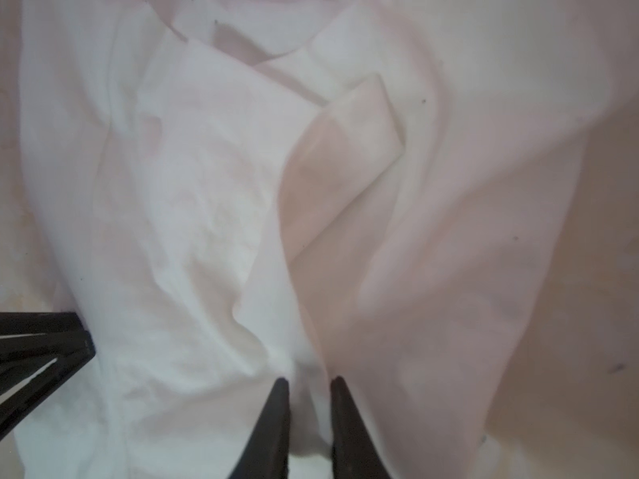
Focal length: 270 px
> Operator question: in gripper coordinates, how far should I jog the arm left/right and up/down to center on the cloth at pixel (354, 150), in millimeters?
right 18 mm and up 71 mm
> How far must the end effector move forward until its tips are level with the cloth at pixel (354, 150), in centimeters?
3.5 cm
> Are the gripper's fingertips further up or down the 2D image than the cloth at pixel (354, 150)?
down
